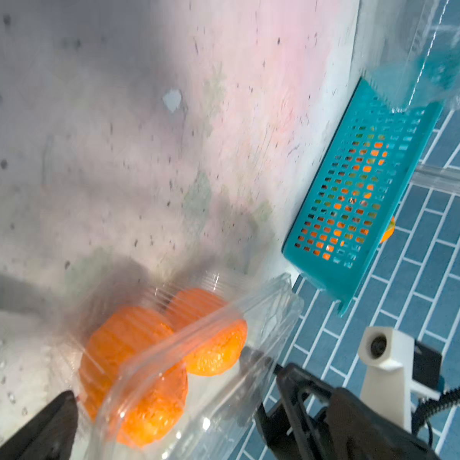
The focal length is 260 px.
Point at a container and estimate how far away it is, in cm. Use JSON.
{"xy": [378, 142], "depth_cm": 32.9}
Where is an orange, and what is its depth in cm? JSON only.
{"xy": [215, 357], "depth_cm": 16.5}
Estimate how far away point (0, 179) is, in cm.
8.0
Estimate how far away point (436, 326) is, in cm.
52.6
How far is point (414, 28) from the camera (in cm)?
21.6
